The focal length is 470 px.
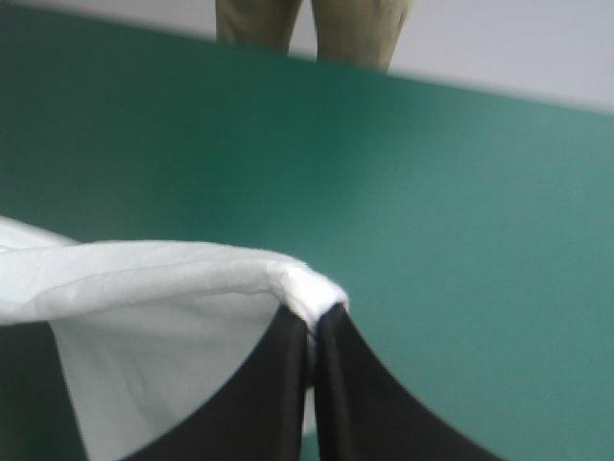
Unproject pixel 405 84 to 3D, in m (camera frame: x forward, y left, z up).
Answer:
(0.585, -0.122, 0.152)

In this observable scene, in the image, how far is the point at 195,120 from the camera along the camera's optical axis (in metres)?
0.569

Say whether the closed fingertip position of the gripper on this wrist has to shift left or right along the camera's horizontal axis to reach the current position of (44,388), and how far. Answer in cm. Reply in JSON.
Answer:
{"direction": "left", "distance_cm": 22.9}

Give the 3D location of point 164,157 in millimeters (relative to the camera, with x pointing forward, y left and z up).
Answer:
(544, 162, 59)

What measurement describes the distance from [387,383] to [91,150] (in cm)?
54.6

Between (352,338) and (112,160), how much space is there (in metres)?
0.509

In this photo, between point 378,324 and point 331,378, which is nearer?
point 331,378

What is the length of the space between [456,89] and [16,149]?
1.717 feet

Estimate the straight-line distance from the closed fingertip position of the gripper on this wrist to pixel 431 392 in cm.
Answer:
33.9

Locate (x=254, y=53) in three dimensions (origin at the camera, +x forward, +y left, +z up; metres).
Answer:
(0.618, 0.067, 0.201)

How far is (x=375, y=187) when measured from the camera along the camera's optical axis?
518 millimetres

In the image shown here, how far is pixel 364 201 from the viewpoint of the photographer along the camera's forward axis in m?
0.510

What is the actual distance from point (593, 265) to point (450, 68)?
4.131 ft

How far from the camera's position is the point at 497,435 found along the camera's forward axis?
1.312ft

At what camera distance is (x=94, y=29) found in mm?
647

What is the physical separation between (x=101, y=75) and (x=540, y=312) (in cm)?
57.2

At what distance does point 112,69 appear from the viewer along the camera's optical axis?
0.611 meters

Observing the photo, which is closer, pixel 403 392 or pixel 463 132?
pixel 403 392

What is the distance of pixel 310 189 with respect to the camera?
0.519 metres

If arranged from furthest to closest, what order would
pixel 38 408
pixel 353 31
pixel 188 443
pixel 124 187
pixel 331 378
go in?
1. pixel 353 31
2. pixel 124 187
3. pixel 38 408
4. pixel 331 378
5. pixel 188 443

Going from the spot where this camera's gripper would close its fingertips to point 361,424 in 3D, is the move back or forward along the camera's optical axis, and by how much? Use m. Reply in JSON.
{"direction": "back", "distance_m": 0.054}

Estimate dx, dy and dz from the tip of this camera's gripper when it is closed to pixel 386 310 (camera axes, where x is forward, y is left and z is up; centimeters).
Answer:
(33.0, -7.5, -6.6)

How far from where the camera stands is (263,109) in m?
0.574

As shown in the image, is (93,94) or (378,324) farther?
(93,94)

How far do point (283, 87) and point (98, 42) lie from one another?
0.261 metres

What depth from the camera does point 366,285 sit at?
465mm

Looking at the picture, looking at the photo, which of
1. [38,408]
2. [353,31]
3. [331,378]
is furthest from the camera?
[353,31]
